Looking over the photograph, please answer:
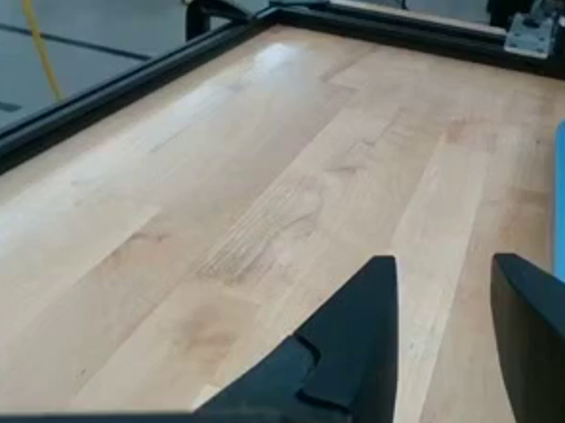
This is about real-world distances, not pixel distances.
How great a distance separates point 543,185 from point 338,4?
0.449m

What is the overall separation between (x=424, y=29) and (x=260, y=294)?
1.718 feet

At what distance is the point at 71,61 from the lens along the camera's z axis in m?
2.693

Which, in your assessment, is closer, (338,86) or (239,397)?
(239,397)

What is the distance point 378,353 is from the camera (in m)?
0.075

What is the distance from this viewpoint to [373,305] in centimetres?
8.4

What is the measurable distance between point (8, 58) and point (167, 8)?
0.996 meters

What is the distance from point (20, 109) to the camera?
7.627ft

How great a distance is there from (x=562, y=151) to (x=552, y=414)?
41.9 cm

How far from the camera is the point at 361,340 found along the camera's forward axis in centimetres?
7.4

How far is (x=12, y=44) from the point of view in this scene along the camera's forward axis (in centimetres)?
287.1

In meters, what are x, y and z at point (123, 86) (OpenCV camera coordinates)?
(-0.130, -0.105, 0.537)

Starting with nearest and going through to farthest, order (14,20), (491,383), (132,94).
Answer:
(491,383), (132,94), (14,20)

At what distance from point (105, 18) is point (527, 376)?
3395mm

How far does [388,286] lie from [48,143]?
1.386 ft

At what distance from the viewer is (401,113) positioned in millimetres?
550

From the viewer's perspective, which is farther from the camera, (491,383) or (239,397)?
(491,383)

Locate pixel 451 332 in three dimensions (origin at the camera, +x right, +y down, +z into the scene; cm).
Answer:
(8.8, 6.3, 31.5)

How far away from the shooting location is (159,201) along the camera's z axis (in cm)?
41.3

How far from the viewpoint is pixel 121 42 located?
9.548 feet

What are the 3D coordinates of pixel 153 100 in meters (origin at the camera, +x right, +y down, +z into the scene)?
(-0.108, -0.096, 0.547)

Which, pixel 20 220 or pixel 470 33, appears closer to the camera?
pixel 20 220

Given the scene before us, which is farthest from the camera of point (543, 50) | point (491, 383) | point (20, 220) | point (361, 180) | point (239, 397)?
point (543, 50)
